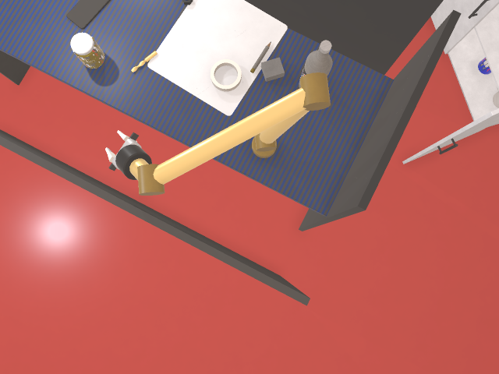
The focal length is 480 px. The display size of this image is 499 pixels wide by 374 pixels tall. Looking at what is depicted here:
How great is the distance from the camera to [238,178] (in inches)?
90.20

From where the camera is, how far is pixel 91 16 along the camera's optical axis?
5.133ft

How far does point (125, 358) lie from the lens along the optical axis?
217.8 centimetres

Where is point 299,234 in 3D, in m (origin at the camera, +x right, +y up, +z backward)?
(0.235, -0.227, -2.258)

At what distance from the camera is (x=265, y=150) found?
4.698 feet

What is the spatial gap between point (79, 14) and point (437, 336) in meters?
2.005

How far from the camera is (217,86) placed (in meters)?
1.519

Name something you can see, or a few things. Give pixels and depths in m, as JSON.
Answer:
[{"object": "block", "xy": [272, 69], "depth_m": 1.517}]

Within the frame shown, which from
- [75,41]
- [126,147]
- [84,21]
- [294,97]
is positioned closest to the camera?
[294,97]

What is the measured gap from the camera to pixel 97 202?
2271mm

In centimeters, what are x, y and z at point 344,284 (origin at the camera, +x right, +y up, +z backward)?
(44.3, -45.8, -222.9)

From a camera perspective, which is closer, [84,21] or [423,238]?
[84,21]

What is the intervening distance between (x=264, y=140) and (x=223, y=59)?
34.6 centimetres

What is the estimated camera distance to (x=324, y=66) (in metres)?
1.331

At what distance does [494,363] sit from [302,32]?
1754 mm

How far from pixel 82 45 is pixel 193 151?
634 millimetres

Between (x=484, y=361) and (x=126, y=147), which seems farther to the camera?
(x=484, y=361)

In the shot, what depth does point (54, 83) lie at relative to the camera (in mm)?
2347
